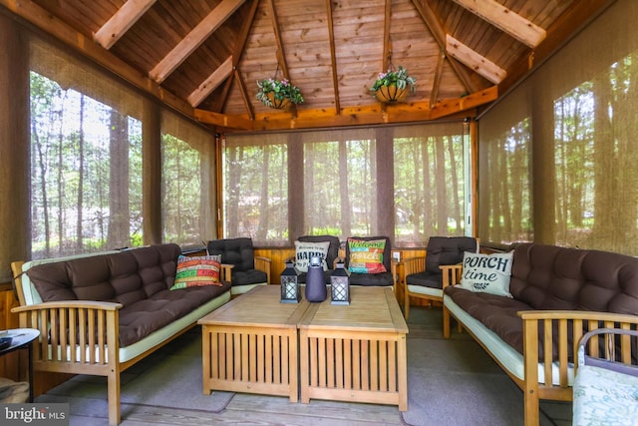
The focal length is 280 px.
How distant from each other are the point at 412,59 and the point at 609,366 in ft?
11.4

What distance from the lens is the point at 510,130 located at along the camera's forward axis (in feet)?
9.70

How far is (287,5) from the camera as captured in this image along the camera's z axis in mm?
3111

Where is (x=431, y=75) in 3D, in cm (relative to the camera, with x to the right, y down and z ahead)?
(146, -179, 361)

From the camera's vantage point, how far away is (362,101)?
154 inches

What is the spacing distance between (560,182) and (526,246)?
0.57m

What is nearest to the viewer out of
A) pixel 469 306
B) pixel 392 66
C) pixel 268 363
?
pixel 268 363

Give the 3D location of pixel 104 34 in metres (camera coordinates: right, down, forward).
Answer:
(-1.84, -1.53, 2.37)

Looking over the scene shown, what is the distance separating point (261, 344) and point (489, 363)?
1765mm

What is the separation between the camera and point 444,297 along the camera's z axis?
261 centimetres

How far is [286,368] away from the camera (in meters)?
1.71

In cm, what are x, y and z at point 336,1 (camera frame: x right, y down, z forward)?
(19, -234, 307)

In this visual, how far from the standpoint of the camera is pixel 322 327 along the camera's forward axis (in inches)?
65.1

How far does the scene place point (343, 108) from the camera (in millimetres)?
3986

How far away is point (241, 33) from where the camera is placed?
131 inches

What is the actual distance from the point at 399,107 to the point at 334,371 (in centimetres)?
344

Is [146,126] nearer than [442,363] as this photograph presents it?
No

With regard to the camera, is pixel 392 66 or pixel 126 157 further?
pixel 392 66

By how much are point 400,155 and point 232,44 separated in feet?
8.58

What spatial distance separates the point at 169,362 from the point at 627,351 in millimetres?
2841

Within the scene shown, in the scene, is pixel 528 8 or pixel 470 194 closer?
pixel 528 8

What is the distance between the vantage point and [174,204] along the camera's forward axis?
337 centimetres

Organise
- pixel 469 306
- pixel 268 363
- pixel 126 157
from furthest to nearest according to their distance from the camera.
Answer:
pixel 126 157 → pixel 469 306 → pixel 268 363
